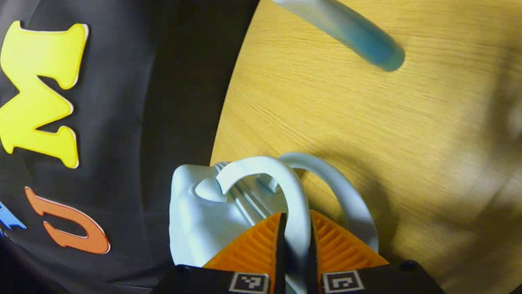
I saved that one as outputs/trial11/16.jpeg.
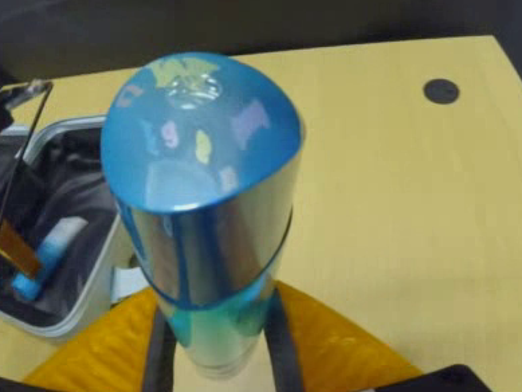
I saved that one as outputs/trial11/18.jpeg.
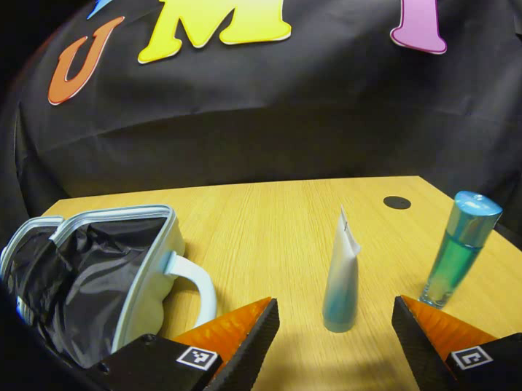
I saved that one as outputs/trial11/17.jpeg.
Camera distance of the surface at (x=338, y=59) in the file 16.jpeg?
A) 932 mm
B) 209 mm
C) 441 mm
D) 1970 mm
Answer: B
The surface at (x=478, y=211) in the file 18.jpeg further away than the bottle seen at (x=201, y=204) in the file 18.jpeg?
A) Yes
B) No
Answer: A
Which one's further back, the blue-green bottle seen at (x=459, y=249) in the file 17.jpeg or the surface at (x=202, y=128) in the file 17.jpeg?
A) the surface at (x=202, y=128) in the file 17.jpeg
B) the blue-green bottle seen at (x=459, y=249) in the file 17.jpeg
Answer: A
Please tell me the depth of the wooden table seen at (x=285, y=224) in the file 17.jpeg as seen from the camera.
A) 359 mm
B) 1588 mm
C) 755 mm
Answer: A
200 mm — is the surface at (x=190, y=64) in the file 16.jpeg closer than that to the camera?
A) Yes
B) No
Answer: B
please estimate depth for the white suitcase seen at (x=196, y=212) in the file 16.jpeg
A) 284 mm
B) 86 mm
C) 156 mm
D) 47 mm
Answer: C
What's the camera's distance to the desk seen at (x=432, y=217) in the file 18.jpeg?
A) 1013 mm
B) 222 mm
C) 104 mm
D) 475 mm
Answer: D
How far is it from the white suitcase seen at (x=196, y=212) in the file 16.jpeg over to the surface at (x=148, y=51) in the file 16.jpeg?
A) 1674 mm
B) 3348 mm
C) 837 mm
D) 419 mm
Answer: D
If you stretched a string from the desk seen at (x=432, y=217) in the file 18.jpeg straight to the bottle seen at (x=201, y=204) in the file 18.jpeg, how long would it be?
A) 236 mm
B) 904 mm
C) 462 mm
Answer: C
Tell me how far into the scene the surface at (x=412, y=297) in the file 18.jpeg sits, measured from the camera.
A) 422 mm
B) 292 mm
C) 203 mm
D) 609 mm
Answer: A
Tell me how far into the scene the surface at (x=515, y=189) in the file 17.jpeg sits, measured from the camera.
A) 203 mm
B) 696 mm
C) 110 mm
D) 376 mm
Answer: D
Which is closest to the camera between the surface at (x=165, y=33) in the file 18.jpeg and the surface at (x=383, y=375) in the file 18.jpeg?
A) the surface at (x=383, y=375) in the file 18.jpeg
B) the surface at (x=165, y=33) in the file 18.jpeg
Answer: A
